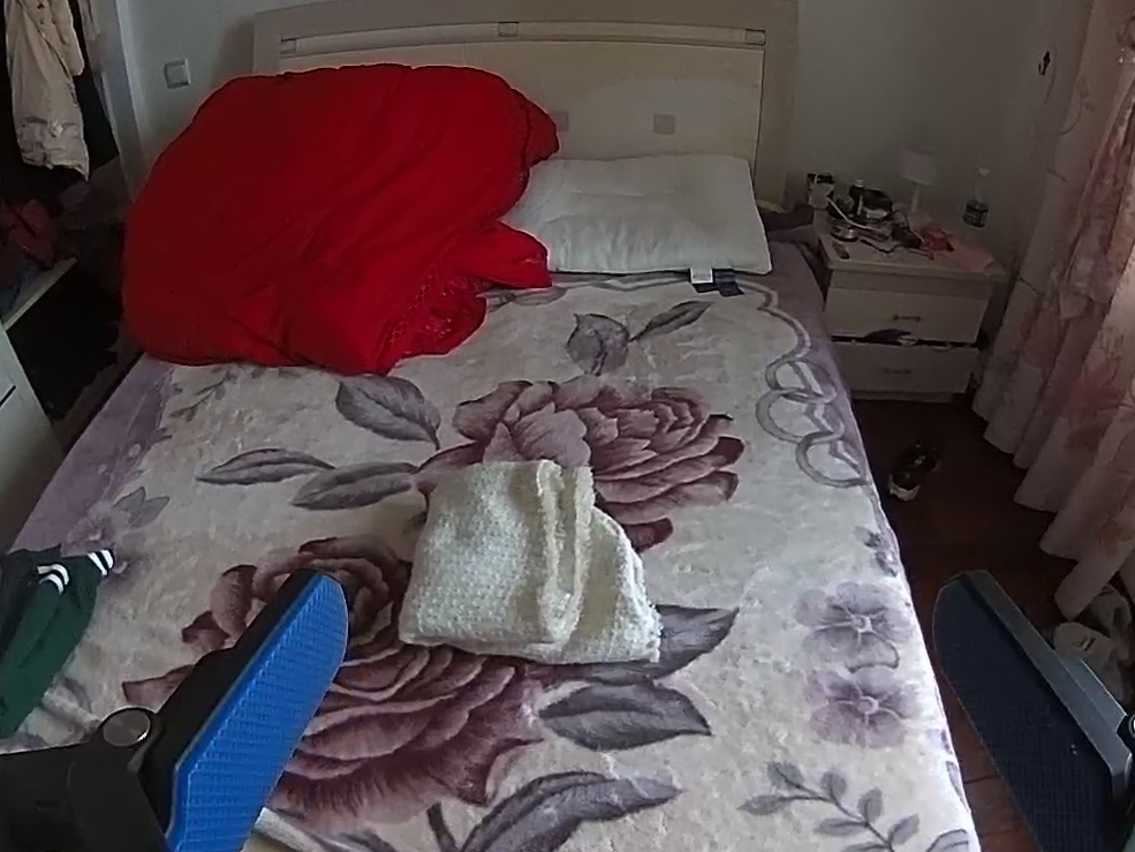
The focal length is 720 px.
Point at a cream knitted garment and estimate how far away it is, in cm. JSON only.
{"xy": [524, 570], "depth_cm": 94.7}
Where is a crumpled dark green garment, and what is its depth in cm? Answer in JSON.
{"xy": [40, 627], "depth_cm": 72.1}
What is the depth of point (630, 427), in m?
1.263
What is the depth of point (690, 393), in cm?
133.8
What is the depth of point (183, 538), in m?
0.962
